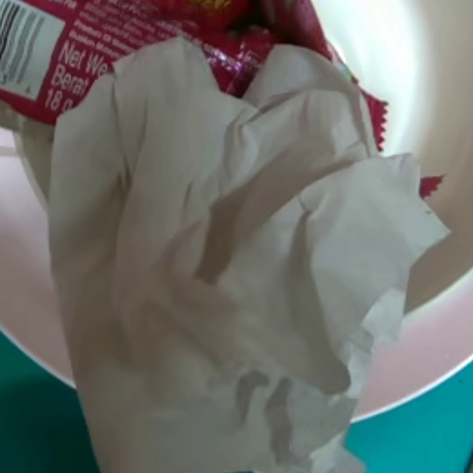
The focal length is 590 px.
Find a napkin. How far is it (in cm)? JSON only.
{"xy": [244, 230], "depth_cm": 9.7}
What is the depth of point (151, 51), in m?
0.12
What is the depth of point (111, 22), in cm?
11.4
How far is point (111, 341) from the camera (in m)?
0.10
